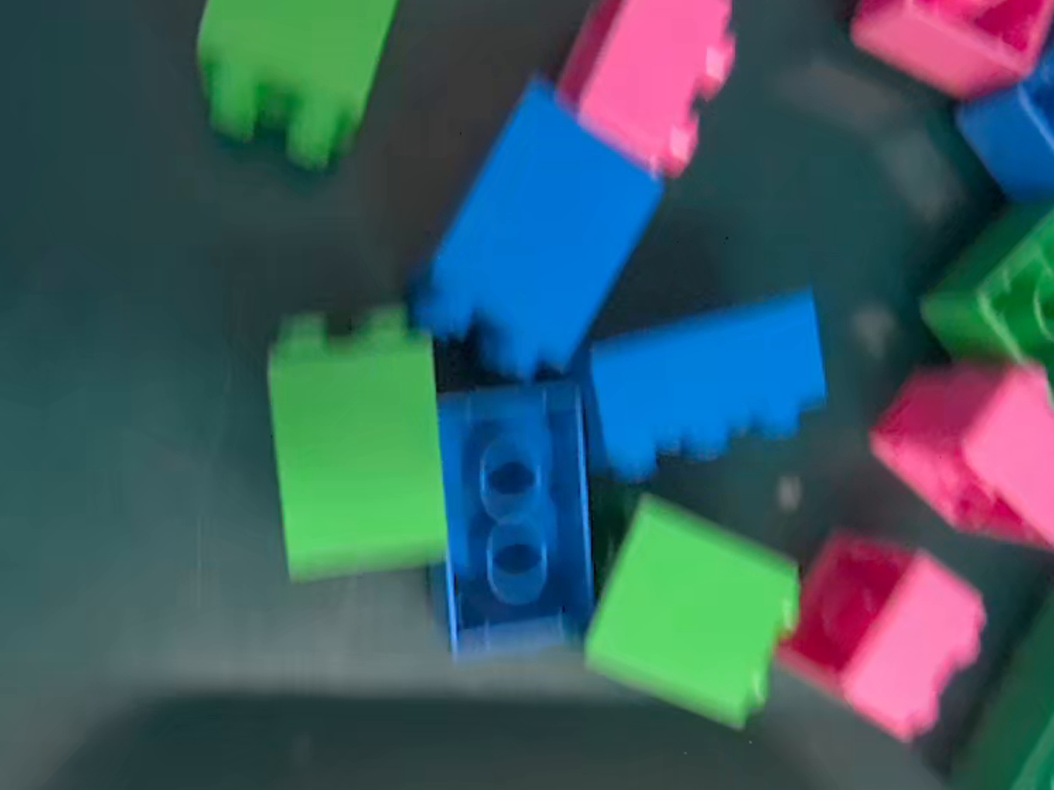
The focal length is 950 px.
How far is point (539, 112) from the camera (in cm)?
17.8
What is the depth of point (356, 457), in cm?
18.0
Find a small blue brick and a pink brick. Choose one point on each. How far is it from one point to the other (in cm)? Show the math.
Small blue brick: at (510, 581), depth ≈ 19.7 cm
Pink brick: at (651, 52), depth ≈ 18.0 cm
Gap across the image ≈ 9.9 cm
Depth gap = 19.7 - 18.0 = 1.7 cm
Total distance = √(gap across the image² + depth gap²) = √(9.9² + 1.7²) = 10.0 cm
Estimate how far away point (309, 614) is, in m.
0.215
